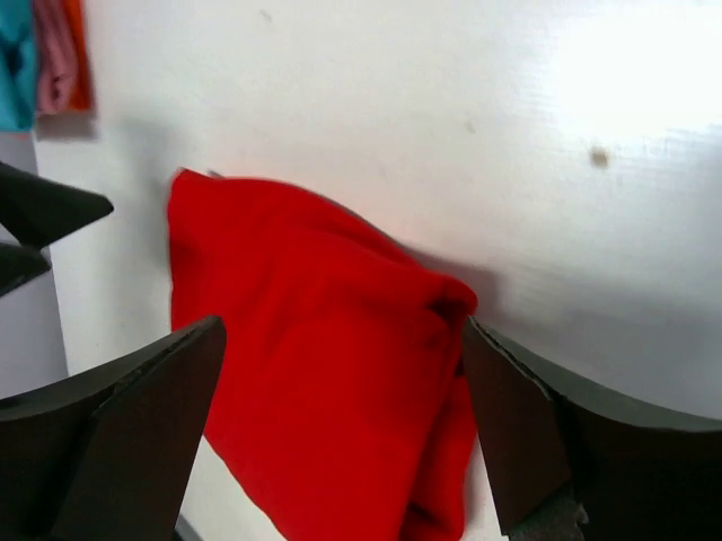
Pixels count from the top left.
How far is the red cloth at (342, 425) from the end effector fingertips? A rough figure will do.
0.13 m

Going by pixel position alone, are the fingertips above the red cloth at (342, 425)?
yes

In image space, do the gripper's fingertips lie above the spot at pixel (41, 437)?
yes

